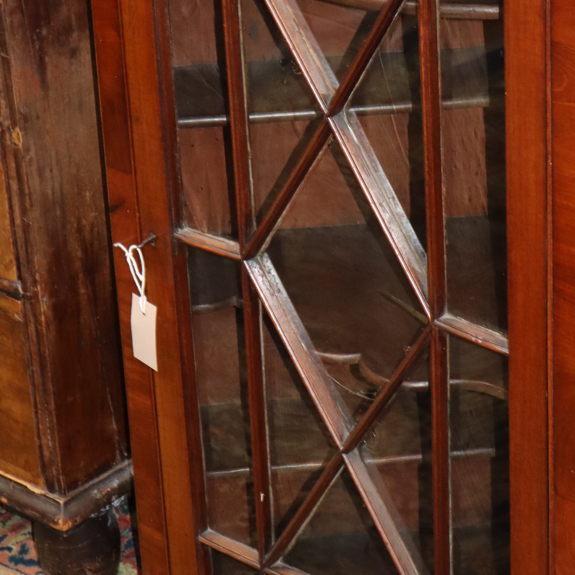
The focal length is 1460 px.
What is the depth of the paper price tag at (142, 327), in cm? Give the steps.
Endpoints: (144, 298), (144, 364)
Physical span ≈ 8.5 cm
Span in pixels = 364 - 298 = 66 px
Depth = focal length · physical span / span in pixels = 1460 · 8.5 / 66 = 188.0 cm
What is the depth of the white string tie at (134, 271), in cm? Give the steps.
Endpoints: (142, 243), (144, 314)
Physical span ≈ 9.2 cm
Span in pixels = √((144 - 142)² + (314 - 243)²) = 71 px
Depth = focal length · physical span / span in pixels = 1460 · 9.2 / 71 = 189.2 cm
